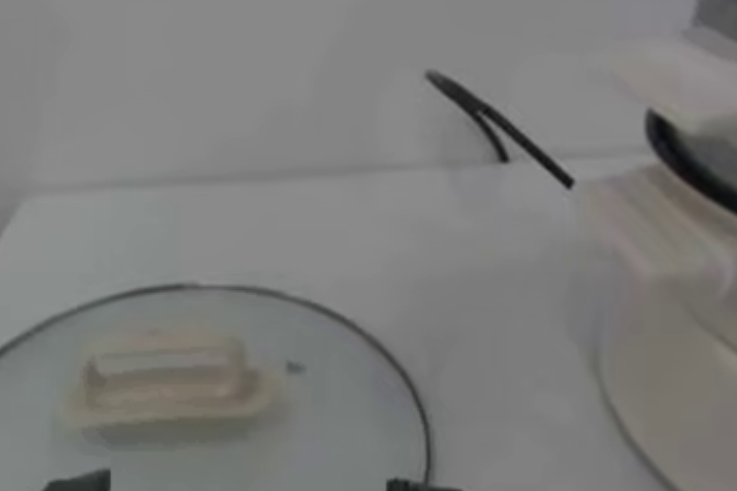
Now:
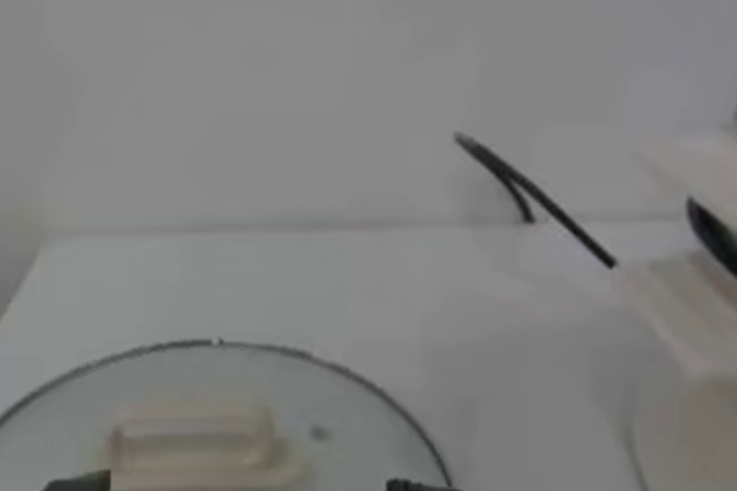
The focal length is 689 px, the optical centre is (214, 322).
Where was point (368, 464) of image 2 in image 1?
[343, 395]
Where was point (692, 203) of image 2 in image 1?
[649, 116]
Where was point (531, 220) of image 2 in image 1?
[504, 159]
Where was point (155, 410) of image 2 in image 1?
[128, 346]
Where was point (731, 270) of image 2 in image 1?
[684, 178]
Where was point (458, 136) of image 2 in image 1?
[428, 73]
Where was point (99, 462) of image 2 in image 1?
[75, 404]
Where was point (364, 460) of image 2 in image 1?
[339, 391]
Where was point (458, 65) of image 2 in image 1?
[425, 2]
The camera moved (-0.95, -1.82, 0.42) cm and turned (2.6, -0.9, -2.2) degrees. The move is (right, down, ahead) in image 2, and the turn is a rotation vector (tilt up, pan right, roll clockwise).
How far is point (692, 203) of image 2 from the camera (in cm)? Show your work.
Match in image 1: (649, 116)
Lens distortion: small
With the camera's turn undone = (649, 116) rotated by (-2.6, 0.9, 2.2) degrees = (666, 165)
Shift in y = 165 - 203 = -38 px
Pixels from centre = 165 - 322 = -157 px
Depth = (focal length · move down - pixels from centre · move ahead) / shift = (689 · (-1.82) - (-157) · 0.42) / (-38) = (-1253.98 - (-65.94)) / (-38) = -1188.04 / (-38) = 31.3 cm
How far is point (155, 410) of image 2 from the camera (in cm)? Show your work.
Match in image 1: (128, 346)
Lens distortion: small
With the camera's turn undone = (128, 346) rotated by (-2.6, 0.9, 2.2) degrees = (137, 374)
Shift in y = 374 - 410 = -36 px
Pixels from centre = 374 - 322 = 52 px
Depth = (focal length · move down - pixels from centre · move ahead) / shift = (689 · (-1.82) - 52 · 0.42) / (-36) = (-1253.98 - 21.84) / (-36) = -1275.82 / (-36) = 35.4 cm
